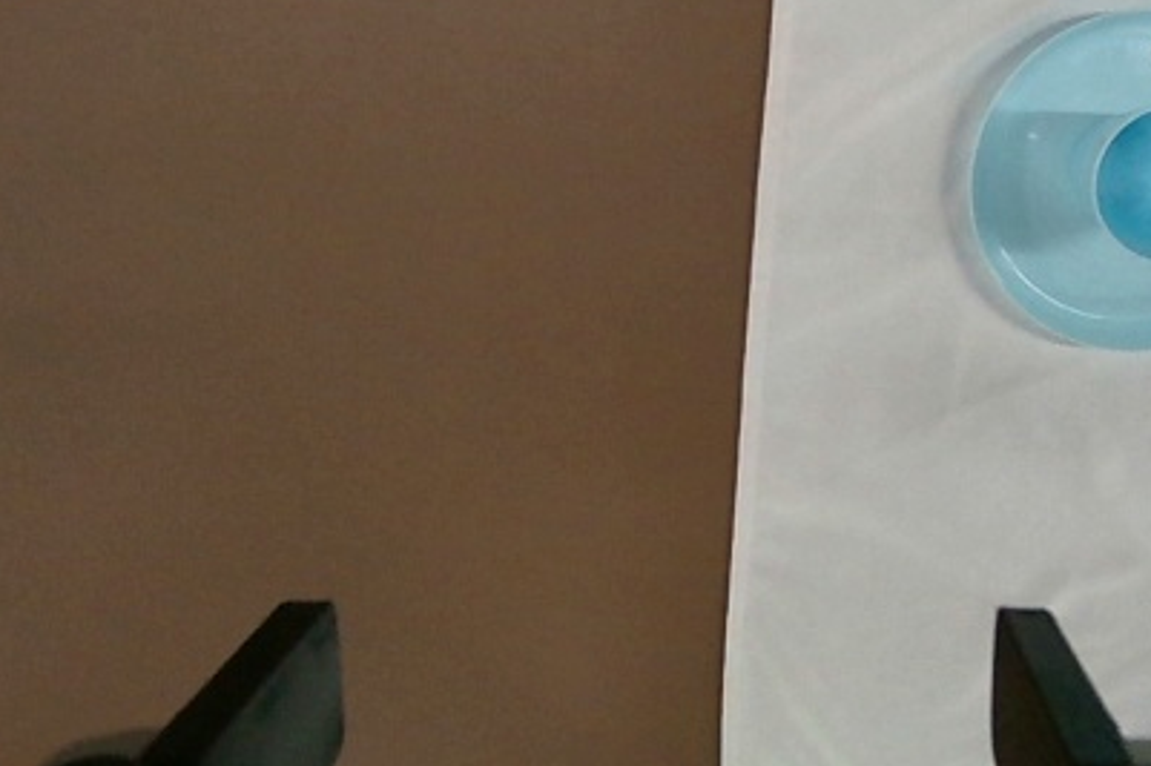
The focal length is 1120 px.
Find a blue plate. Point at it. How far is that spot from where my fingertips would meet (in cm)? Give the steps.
Where the fingertips would meet: pixel (665, 670), depth: about 16.4 cm
Blue plate: pixel (1080, 282), depth: about 61.4 cm
Ahead = object depth - fingertip depth = 61.4 - 16.4 = 45.0 cm
Right of the fingertips: about 20.1 cm
Down from the fingertips: about -4.5 cm
Distance = sqrt(ahead^2 + right^2 + down^2) = sqrt(45.0^2 + 20.1^2 + (-4.5)^2) = 49.5 cm
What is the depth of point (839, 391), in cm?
63.6
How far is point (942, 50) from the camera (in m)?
0.600
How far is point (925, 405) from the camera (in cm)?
63.6
